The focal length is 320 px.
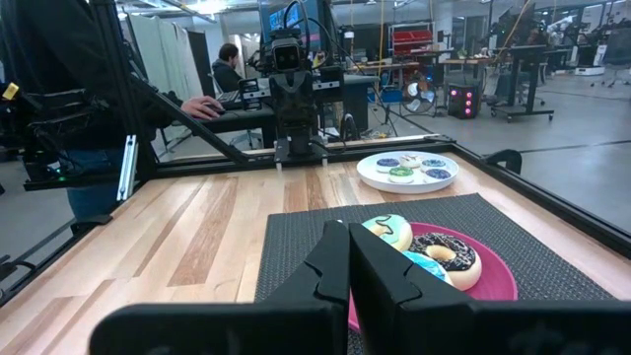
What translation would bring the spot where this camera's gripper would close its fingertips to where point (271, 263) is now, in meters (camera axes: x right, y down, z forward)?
(-0.068, 0.087, 0.295)

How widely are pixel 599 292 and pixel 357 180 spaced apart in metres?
0.399

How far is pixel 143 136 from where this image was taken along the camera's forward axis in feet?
2.355

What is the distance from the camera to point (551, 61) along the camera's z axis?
381.2 cm

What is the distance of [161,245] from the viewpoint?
466 millimetres

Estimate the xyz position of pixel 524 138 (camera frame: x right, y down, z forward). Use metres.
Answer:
(2.014, -0.404, 3.110)

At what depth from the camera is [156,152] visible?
0.772 m

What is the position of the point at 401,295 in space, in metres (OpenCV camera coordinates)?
(0.016, 0.022, 0.062)

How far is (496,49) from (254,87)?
3895mm

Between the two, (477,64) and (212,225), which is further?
(477,64)

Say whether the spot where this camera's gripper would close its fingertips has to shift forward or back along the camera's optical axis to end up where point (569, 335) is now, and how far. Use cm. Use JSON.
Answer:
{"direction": "back", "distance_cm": 7.2}

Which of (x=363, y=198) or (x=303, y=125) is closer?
(x=363, y=198)

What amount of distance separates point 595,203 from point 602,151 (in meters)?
1.168

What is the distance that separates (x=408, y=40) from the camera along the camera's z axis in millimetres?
3555

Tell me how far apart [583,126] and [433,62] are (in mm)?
1683

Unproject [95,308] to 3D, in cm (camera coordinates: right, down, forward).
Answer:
(-24.5, 14.1, 35.1)

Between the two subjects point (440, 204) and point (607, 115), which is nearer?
point (440, 204)

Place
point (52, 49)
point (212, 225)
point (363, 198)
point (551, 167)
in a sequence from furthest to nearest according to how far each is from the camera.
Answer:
point (551, 167) → point (52, 49) → point (363, 198) → point (212, 225)

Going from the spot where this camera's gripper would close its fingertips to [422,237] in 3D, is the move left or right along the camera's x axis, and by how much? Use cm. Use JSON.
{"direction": "right", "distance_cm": 11.3}

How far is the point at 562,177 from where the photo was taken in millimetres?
2366

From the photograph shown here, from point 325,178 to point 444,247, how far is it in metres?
0.339

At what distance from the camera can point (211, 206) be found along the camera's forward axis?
0.579 meters

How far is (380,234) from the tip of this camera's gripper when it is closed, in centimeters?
25.3

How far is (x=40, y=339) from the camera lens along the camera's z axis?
31.6 cm

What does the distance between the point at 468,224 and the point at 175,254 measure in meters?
0.413

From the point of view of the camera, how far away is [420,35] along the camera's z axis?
355.6 centimetres

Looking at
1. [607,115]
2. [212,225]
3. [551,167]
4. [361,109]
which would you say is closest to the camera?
[212,225]
